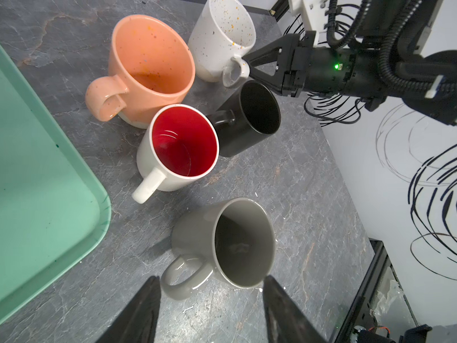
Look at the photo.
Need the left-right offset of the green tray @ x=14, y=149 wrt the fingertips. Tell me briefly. Roughly 20.0 cm to the left for the green tray @ x=14, y=149.
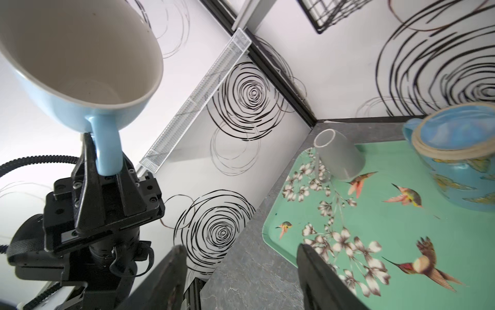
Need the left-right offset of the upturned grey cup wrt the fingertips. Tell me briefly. Roughly 21.8 cm to the right for the upturned grey cup.
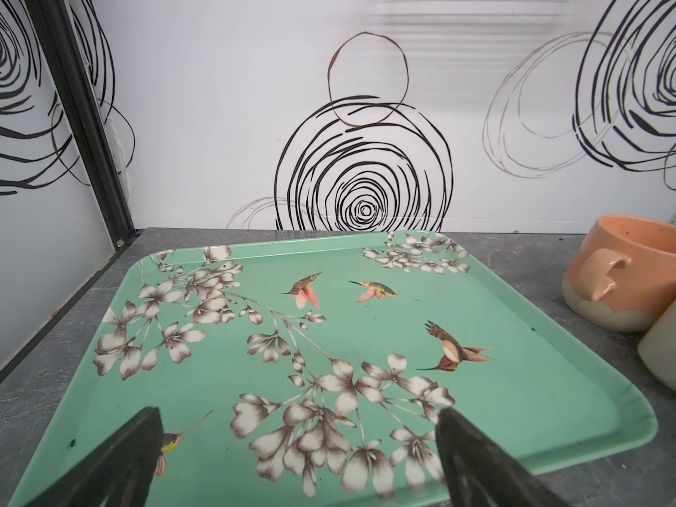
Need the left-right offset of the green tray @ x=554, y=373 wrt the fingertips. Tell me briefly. Roughly 23.5 cm to the right for the green tray @ x=554, y=373.
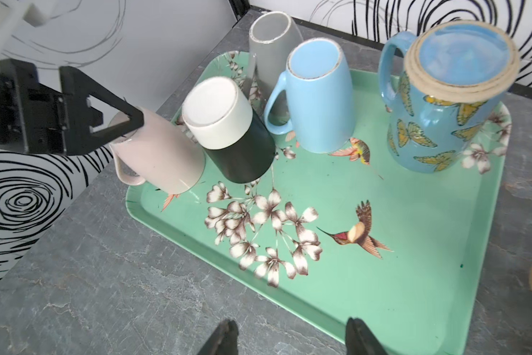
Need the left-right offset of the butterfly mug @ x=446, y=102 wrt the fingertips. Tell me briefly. Roughly 12.6 cm to the right for the butterfly mug @ x=446, y=102.
